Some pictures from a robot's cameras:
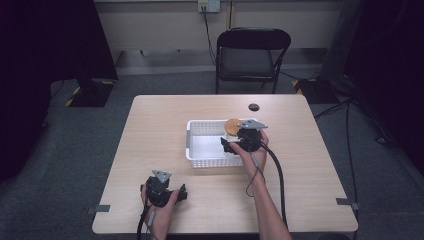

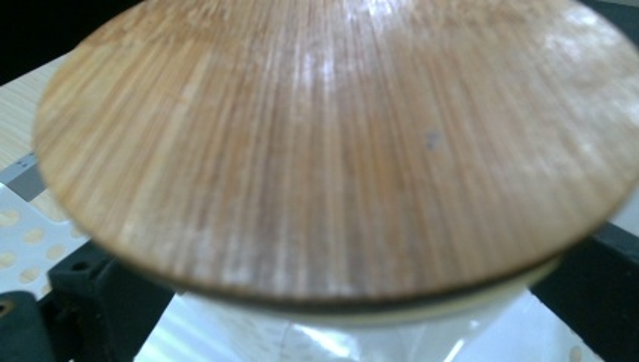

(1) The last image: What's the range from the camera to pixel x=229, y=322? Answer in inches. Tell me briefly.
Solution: The distance from the camera to pixel x=229, y=322 is 6.8 inches.
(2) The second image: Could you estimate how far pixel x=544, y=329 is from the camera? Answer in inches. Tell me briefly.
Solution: The estimated depth of pixel x=544, y=329 from the camera is 6.2 inches.
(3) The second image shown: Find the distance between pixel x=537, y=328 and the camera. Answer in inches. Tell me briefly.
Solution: The range from the camera to pixel x=537, y=328 is 6.2 inches.
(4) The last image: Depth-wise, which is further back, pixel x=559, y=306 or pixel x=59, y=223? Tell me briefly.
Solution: Between pixel x=59, y=223 and pixel x=559, y=306, the one that lies farther from the camera is pixel x=59, y=223.
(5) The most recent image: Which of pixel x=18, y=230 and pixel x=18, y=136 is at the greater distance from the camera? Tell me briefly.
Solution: Comparing pixel x=18, y=136 and pixel x=18, y=230, the more distant object is pixel x=18, y=136.
